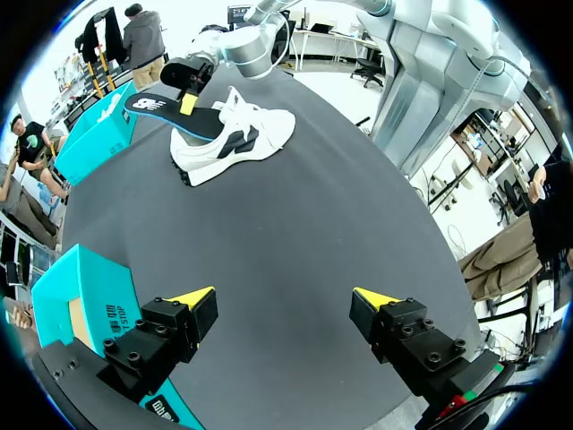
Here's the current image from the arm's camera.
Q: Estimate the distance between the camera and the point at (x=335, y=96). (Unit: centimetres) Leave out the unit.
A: 199.2
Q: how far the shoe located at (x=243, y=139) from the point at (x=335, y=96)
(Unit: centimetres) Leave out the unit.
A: 229.5
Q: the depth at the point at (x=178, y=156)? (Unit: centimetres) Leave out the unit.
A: 30.2
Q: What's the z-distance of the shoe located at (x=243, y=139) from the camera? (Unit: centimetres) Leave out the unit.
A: 34.3
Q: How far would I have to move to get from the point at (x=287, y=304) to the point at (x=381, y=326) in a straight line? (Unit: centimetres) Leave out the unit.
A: 22.1
